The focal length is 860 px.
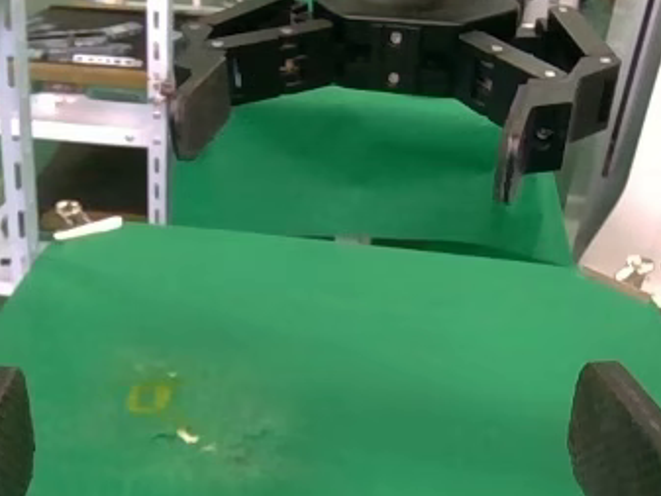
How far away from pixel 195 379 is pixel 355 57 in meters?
0.382

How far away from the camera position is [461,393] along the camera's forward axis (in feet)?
2.223

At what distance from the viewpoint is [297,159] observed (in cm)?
132.2

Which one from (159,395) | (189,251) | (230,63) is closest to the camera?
(230,63)

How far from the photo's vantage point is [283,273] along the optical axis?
81.2 cm

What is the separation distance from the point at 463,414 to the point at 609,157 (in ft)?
4.768

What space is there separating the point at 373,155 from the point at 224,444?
78.9 centimetres

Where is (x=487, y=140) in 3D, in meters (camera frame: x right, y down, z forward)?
(0.225, -0.154, 1.301)

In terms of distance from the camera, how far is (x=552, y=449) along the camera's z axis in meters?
0.630

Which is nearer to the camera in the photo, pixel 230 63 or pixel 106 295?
pixel 230 63

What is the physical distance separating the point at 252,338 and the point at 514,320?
241 mm

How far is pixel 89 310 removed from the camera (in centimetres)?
71.9

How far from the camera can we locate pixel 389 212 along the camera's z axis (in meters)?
1.364

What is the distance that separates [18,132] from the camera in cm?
73.7

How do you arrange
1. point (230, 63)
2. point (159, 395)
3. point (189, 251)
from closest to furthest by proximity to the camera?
point (230, 63), point (159, 395), point (189, 251)

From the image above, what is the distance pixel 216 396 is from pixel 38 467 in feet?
0.475

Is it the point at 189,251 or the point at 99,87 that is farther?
the point at 99,87

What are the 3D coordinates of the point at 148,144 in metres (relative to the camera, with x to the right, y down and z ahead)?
(-0.302, -0.169, 1.403)

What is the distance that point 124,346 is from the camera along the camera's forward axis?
2.225ft

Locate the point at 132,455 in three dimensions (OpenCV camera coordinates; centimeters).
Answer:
(-13.7, 14.3, 56.7)

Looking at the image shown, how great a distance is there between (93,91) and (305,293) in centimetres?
91.1

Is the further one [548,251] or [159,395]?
[548,251]

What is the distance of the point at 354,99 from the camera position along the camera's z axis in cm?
127.7
